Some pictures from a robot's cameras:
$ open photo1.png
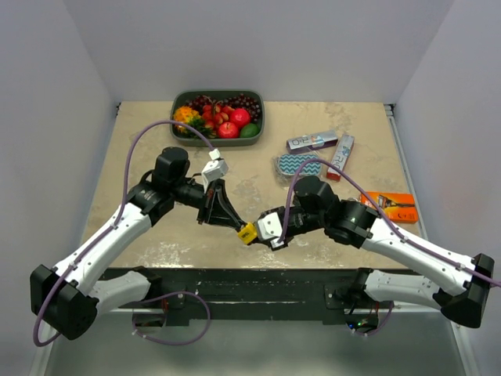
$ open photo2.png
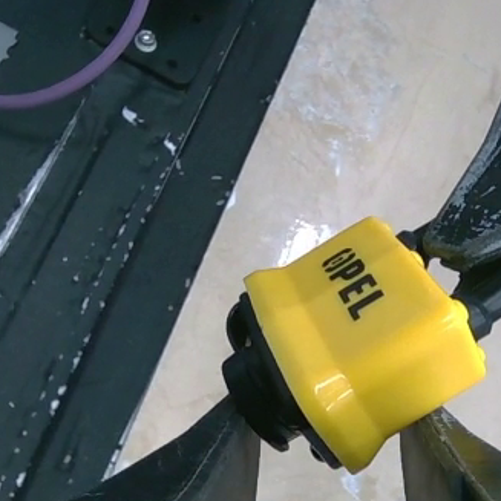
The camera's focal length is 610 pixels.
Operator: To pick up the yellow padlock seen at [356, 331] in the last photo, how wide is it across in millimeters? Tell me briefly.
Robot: Somewhere near 33 mm.
